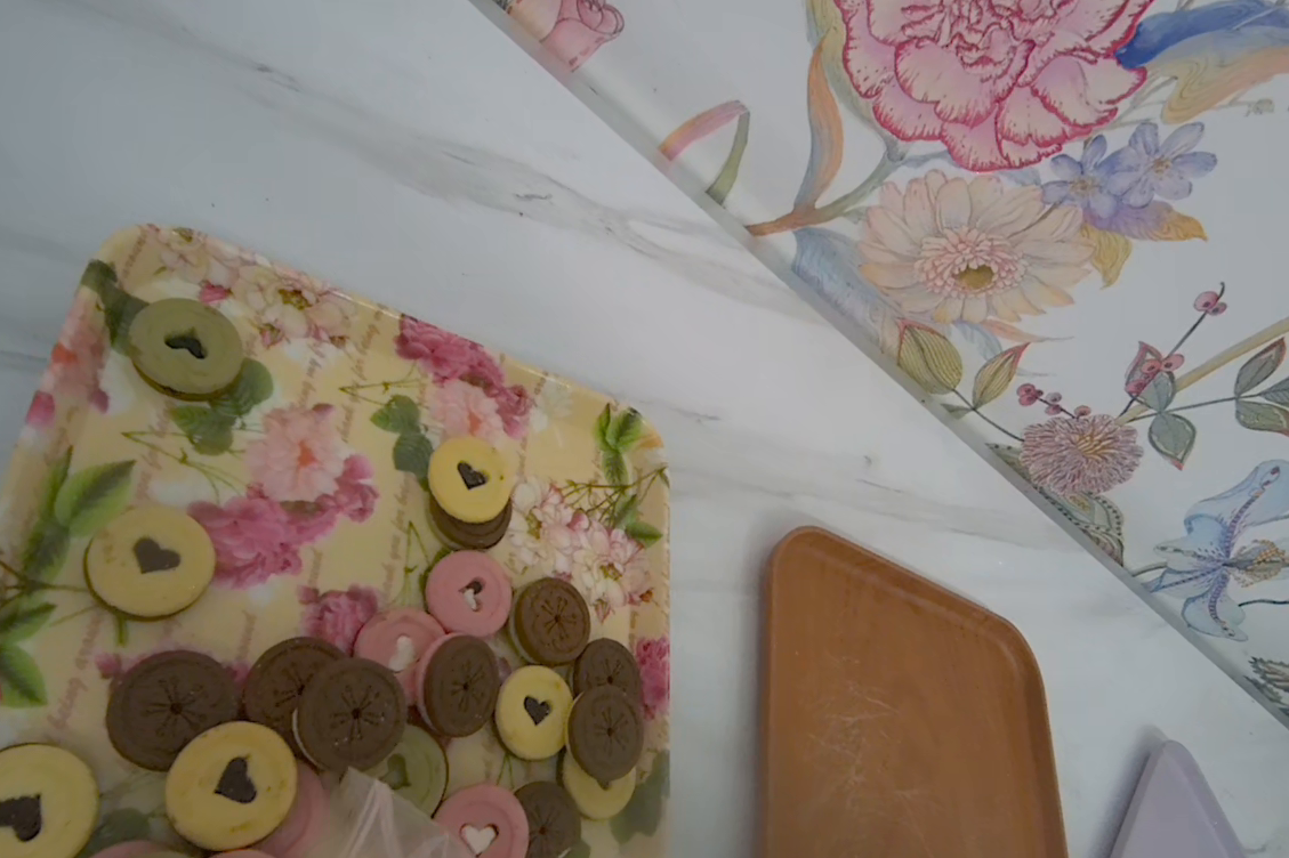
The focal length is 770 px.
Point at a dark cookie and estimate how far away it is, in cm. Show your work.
Pixel: (172, 697)
Edge pixels: (137, 663), (192, 737)
Apparent span = sqrt((192 - 137)**2 + (737 - 663)**2) = 92 px
True span ~ 2.4 cm
Distance = focal length * true span / apparent span = 770 * 2.4 / 92 = 20.1 cm
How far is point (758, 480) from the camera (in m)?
0.393
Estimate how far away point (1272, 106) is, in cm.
37.9
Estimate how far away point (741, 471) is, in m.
0.388
